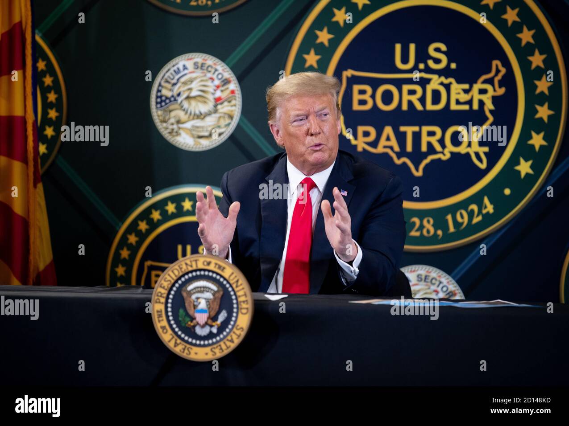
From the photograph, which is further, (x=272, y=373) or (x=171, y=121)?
(x=171, y=121)

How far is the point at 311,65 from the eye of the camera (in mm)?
3194

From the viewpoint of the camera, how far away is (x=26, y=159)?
9.39 feet

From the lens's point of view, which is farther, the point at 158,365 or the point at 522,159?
the point at 522,159

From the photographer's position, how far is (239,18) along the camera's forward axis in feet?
10.6

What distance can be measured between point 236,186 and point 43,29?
81.2 inches

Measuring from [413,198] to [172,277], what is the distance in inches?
93.2

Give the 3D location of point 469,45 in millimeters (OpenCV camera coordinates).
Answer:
(1096, -994, 3130)

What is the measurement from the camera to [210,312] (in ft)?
3.36

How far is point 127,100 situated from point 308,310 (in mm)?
2564

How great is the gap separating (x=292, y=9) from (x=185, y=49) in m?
0.70

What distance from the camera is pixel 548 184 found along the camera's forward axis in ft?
10.3

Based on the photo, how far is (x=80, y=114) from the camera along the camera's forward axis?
3.27 m

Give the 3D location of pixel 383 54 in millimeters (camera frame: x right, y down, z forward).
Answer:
(591, -951, 3162)

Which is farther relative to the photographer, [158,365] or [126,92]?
[126,92]

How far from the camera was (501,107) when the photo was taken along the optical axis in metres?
3.13

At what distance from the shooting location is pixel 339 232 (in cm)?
152

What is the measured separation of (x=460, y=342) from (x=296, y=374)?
0.34 m

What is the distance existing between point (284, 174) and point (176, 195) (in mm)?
1371

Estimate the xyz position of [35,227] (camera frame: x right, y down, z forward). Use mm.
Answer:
(-1367, 80, 2894)

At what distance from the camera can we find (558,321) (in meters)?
1.07
